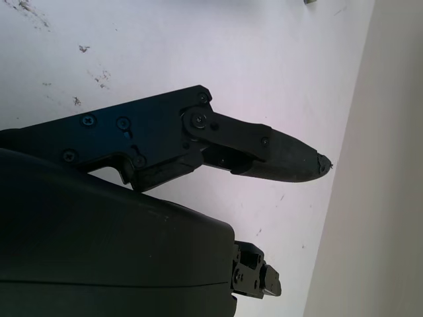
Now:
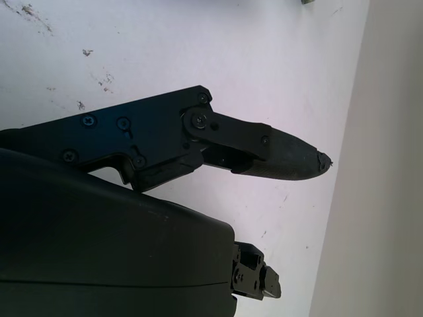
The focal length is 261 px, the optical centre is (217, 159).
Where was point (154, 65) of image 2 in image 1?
[151, 62]
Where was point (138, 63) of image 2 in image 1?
[135, 59]
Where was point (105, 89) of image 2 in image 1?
[101, 85]
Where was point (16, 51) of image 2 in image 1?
[12, 47]
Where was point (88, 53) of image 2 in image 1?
[84, 50]
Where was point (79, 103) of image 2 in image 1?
[75, 99]
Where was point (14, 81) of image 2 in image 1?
[10, 76]
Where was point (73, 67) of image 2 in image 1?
[70, 63]
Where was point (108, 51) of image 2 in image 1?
[105, 47]
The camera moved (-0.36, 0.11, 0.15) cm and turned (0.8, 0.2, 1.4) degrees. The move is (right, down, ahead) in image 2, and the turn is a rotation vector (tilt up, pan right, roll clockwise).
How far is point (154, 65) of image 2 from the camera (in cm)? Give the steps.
Match in image 1: (151, 62)
Lens distortion: small
Corrected for the turn = (151, 62) rotated by (-0.8, -0.2, -1.4) degrees = (148, 68)
Shift in x = 148 - 154 = -6 px, too small to triangulate
Depth by eye ~ 15.6 cm
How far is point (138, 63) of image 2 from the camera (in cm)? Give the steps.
Match in image 1: (135, 59)
Lens distortion: small
Corrected for the turn = (135, 59) rotated by (-0.8, -0.2, -1.4) degrees = (132, 65)
Shift in x = 132 - 138 = -6 px, too small to triangulate
Depth by eye ~ 14.7 cm
